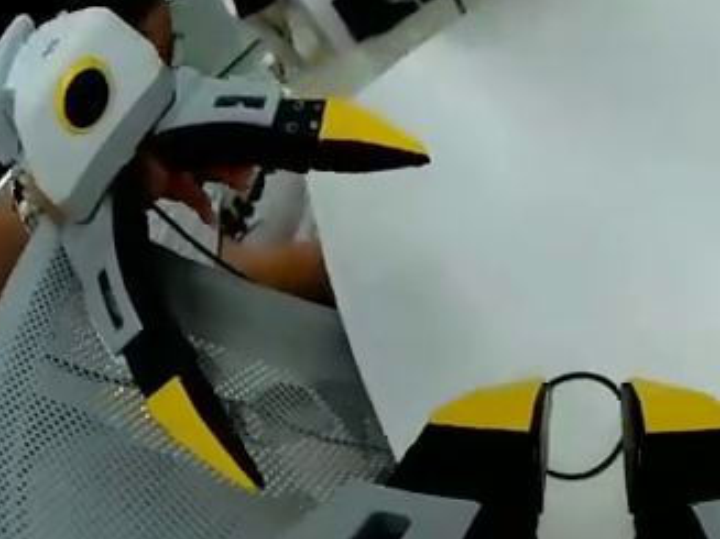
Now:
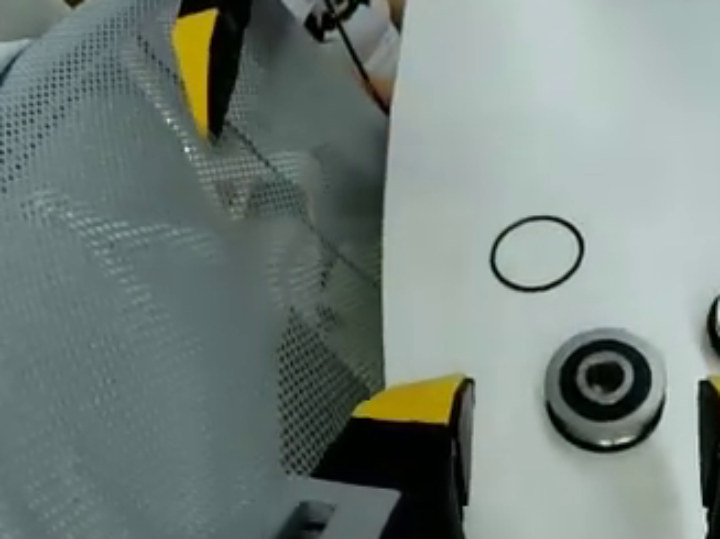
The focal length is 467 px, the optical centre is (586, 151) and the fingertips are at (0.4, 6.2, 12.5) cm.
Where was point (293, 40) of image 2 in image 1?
[223, 299]
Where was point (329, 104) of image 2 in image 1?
[286, 341]
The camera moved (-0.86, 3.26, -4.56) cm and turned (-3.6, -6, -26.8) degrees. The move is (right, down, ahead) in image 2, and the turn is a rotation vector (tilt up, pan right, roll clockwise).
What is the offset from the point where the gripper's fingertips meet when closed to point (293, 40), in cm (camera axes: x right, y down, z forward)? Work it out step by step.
Same point in image 1: (223, 299)
Lens distortion: too large to triangulate
Depth: about 25.2 cm
Right of the camera: about -18.9 cm
Down from the camera: about -7.2 cm
Offset = (right, down, depth) - fingertips = (-18.9, -7.2, 25.2) - (0.4, 6.2, 12.5) = (-19.3, -13.4, 12.7) cm
If I closed now, would that point be between the fingertips? no
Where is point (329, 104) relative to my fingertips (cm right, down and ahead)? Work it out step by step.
Same point in image 1: (286, 341)
Lens distortion: too large to triangulate
Depth: about 26.7 cm
Right of the camera: about -16.6 cm
Down from the camera: about -3.1 cm
Offset = (right, down, depth) - fingertips = (-16.6, -3.1, 26.7) - (0.4, 6.2, 12.5) = (-17.0, -9.3, 14.2) cm
If I closed now, would that point be between the fingertips? no
